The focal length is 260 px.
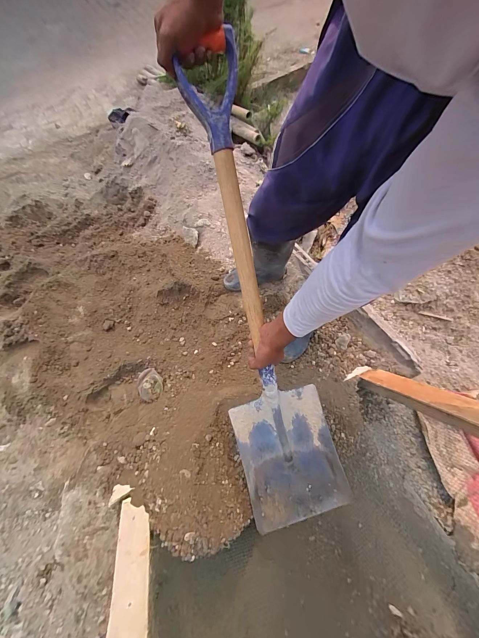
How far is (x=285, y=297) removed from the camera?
1.11 metres

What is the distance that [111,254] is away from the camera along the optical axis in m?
1.35

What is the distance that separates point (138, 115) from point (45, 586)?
2232mm

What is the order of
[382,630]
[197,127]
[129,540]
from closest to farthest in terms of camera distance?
1. [382,630]
2. [129,540]
3. [197,127]

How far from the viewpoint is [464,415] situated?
2.073ft

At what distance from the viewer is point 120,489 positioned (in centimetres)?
77.6

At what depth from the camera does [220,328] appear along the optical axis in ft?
3.55

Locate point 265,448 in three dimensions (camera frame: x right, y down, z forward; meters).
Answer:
(0.066, 0.334, 0.677)

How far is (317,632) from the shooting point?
2.168 ft

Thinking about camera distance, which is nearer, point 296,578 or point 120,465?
point 296,578

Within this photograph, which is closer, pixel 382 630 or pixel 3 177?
pixel 382 630

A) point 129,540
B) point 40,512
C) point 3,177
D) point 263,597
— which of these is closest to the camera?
point 129,540

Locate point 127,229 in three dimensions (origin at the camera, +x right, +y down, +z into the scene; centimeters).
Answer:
(-70.3, -56.4, 164.6)

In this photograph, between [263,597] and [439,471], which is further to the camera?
[439,471]

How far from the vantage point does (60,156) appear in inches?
84.67

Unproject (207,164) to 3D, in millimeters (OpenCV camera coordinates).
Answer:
(-181, -865, 1462)

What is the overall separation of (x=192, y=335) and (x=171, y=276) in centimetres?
28.4

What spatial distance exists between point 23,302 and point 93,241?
1.736 ft

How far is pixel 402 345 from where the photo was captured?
924mm

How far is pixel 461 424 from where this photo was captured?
63.1 cm

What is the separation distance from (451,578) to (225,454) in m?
0.74

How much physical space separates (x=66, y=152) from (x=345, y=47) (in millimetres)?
2604

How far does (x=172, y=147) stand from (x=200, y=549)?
1.83m
